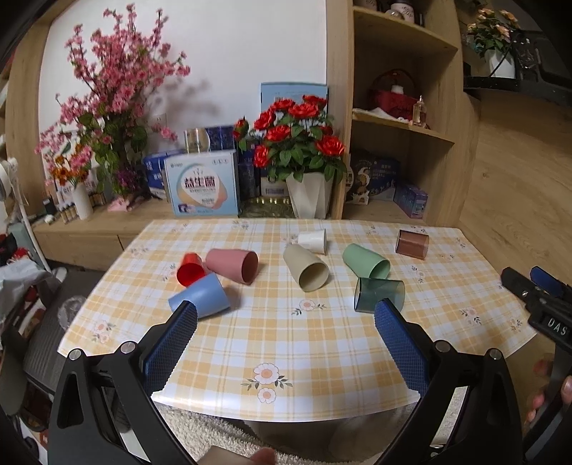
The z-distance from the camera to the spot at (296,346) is 0.334 m.
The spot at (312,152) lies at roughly 0.568 m from the camera.
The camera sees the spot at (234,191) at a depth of 0.759 m.
